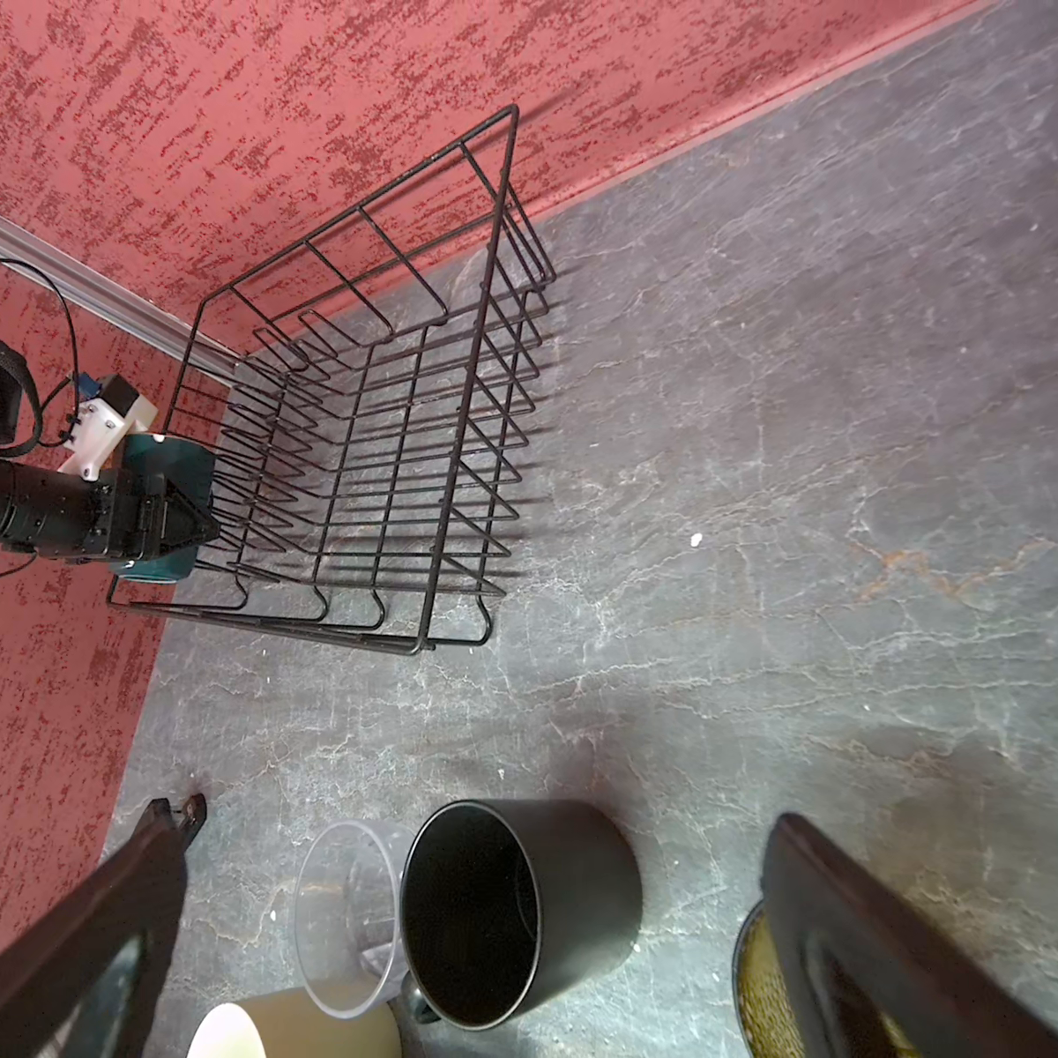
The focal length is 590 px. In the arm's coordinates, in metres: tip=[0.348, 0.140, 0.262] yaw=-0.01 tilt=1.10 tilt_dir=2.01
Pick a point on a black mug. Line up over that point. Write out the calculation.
Black mug: at (495, 909)
Spot straight below the gripper: (825, 850)
Error right in the image: about -0.163 m
Error up in the image: about -0.030 m
Image right, in the arm's axes = (cos(yaw), sin(yaw)) = (cos(-0.01), sin(-0.01)) = (1.000, -0.010)
Image up, in the arm's axes = (-sin(yaw), cos(yaw)) = (0.010, 1.000)
Move = error right * image right + error up * image up = -0.163 * (1.000, -0.010) + (-0.030) * (0.010, 1.000) = (-0.163, -0.028) m
Goal = tip + move = (0.348, 0.140) + (-0.163, -0.028) = (0.185, 0.112) m
Length of the move = sqrt((-0.163)^2 + (-0.028)^2) = 0.165 m
Lined up before the move (within 0.02 m)? 0.165 >= 0.02, so no
